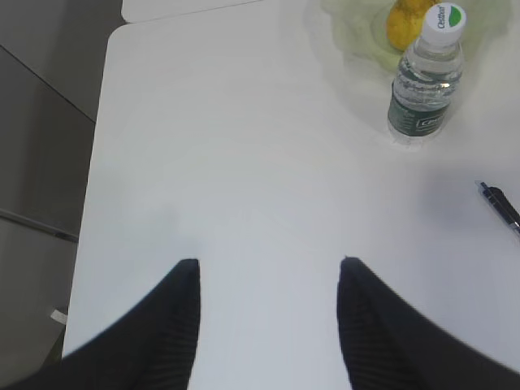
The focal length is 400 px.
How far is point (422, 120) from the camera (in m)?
0.414
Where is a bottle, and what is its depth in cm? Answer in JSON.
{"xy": [426, 80], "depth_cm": 36.6}
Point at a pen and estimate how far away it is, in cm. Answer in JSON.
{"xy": [493, 194], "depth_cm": 42.5}
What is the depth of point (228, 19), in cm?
60.5
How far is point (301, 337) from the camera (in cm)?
42.0
